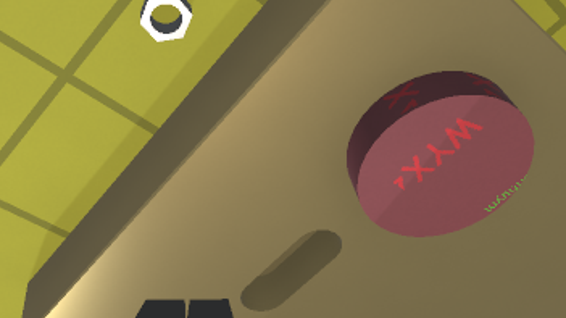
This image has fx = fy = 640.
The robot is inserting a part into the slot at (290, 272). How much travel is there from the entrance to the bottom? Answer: 0.5 inches
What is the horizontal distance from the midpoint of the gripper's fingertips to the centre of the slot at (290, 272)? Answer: 1.5 inches
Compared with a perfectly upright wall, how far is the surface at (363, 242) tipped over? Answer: 90°
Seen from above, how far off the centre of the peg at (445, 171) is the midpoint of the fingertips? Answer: 2.2 inches
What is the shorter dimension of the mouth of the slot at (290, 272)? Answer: 0.5 inches
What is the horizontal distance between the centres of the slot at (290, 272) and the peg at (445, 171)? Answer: 1.9 inches
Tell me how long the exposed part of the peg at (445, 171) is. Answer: 0.4 inches
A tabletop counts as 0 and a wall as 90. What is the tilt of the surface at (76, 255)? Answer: 90°
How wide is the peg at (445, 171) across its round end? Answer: 1.5 inches
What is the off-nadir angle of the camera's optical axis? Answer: 39°
